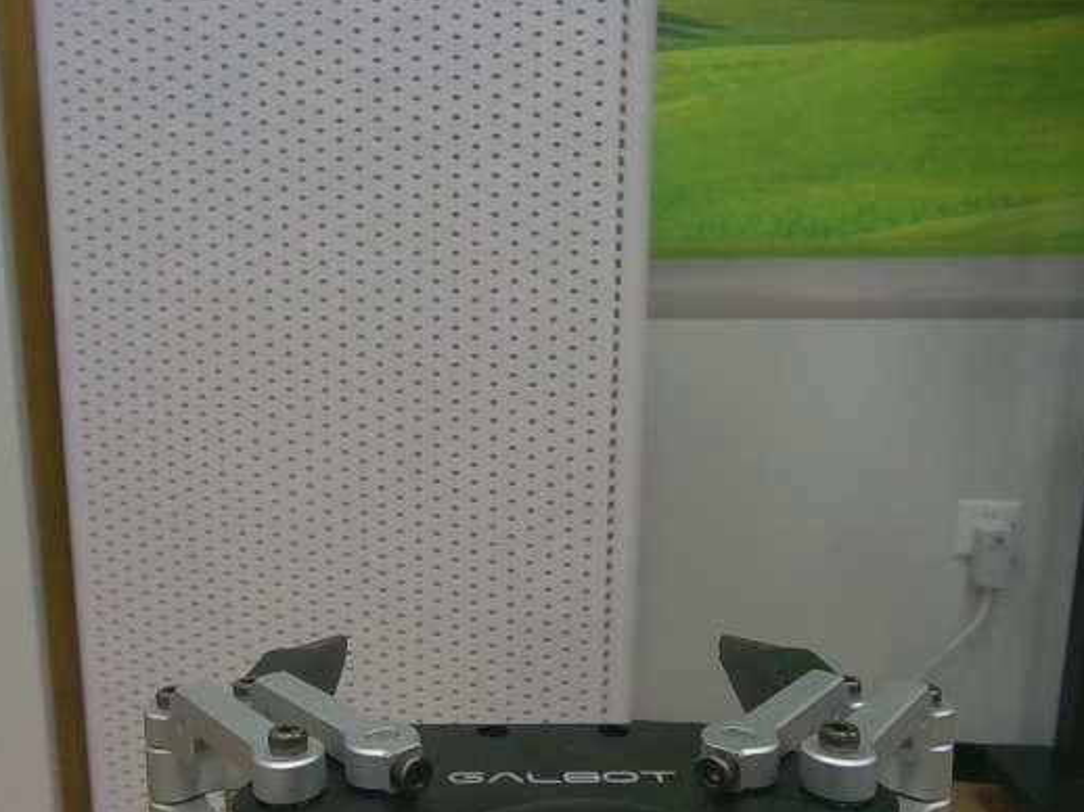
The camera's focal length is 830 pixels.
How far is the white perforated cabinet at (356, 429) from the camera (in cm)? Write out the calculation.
Physical size: about 54.4 cm
Opposite edges: (65, 429), (639, 429)
Size in pixels = 639 - 65 = 574 px
Depth = focal length * physical size / size in pixels = 830 * 54.4 / 574 = 78.7 cm
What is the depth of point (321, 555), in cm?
77.3
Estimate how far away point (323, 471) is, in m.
0.760
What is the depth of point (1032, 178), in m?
1.097
